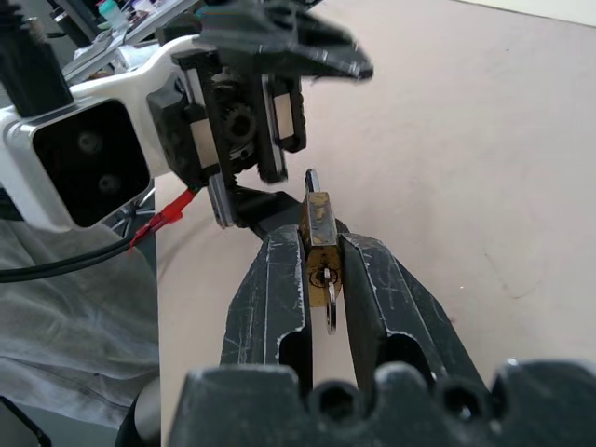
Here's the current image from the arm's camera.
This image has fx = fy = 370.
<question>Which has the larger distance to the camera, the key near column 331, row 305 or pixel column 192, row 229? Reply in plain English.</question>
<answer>Farther: pixel column 192, row 229</answer>
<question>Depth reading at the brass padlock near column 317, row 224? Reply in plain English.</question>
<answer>10 cm.</answer>
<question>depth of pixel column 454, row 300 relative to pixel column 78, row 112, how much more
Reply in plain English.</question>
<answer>About 5 cm further away.</answer>
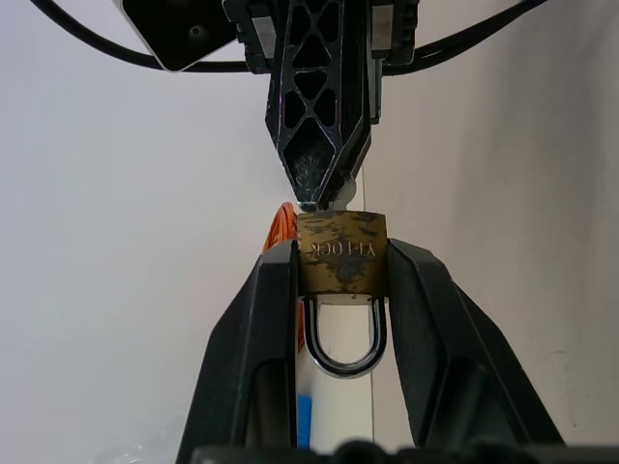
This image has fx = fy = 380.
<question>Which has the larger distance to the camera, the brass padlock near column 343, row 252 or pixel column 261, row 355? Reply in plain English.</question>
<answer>Farther: the brass padlock near column 343, row 252</answer>
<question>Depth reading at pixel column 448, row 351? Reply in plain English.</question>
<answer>6 cm.</answer>
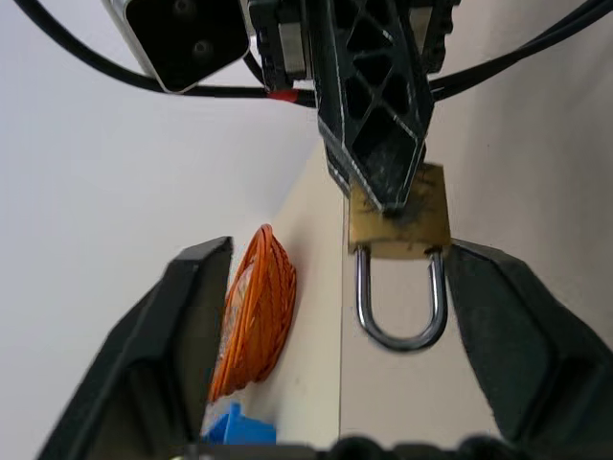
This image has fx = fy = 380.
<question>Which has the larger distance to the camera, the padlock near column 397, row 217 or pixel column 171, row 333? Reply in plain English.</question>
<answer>Farther: the padlock near column 397, row 217</answer>
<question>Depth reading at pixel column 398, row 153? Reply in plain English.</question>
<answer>9 cm.</answer>
